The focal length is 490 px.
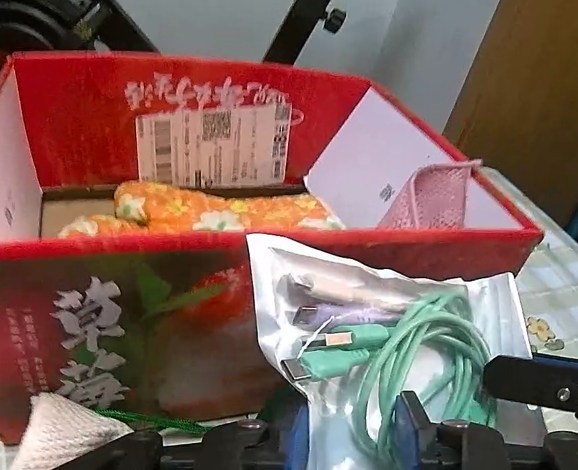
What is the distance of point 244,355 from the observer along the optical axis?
229 mm

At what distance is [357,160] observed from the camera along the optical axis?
410 millimetres

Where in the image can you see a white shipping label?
(215,149)

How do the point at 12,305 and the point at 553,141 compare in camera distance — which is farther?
the point at 553,141

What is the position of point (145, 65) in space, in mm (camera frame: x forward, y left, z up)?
(345, 109, 128)

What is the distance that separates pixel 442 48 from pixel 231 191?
68.1cm

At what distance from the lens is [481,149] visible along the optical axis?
0.76 m

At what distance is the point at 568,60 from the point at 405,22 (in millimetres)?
532

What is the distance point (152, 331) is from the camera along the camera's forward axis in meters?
0.20

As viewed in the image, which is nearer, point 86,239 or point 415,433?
point 415,433

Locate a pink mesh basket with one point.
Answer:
(436, 198)

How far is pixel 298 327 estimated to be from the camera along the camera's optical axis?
0.16 metres

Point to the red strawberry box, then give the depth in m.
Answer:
[109,327], 0.189 m

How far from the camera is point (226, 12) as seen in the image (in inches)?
45.71

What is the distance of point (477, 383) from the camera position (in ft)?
0.57

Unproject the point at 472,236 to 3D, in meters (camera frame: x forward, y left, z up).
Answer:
(0.236, -0.092, 0.000)

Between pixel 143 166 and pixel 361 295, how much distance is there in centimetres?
27.0

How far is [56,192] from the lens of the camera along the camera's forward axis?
0.37 metres

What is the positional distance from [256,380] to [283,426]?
0.14 metres

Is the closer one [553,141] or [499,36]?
[499,36]
